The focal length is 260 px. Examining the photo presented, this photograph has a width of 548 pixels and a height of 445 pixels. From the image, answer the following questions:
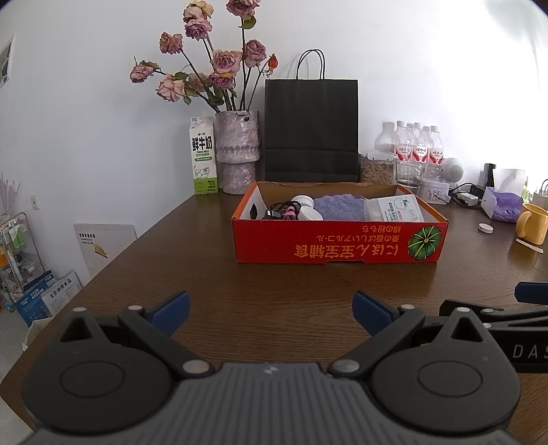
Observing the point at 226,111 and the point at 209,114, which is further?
the point at 209,114

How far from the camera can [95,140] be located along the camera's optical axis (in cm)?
83.1

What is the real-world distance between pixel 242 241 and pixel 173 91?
44.2 centimetres

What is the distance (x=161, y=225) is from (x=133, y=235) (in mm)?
556

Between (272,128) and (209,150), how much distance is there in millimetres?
196

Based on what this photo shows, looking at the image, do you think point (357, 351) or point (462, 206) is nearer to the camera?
point (357, 351)

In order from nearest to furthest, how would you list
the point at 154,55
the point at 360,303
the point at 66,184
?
the point at 360,303 → the point at 154,55 → the point at 66,184

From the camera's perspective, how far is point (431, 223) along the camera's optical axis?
32.4 centimetres

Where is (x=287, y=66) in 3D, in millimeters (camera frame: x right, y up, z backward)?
(46, 498, -668)

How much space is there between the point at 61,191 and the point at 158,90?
891mm

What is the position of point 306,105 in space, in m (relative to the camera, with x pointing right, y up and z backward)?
(0.092, 0.331, -0.624)

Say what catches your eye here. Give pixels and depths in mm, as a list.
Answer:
- white labelled packet (394, 209): 347 mm
- black paper bag (311, 132): 646 mm
- red cardboard box (337, 241): 350 mm
- purple cloth (339, 207): 440 mm
- brown wooden worktop (274, 284): 331 mm

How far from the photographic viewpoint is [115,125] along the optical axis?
2.623 ft

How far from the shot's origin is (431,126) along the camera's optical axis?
25.79 inches

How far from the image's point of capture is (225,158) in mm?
688

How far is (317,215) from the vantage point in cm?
41.4

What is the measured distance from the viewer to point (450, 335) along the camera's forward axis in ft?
0.21

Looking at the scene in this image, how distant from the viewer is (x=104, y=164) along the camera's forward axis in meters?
0.87
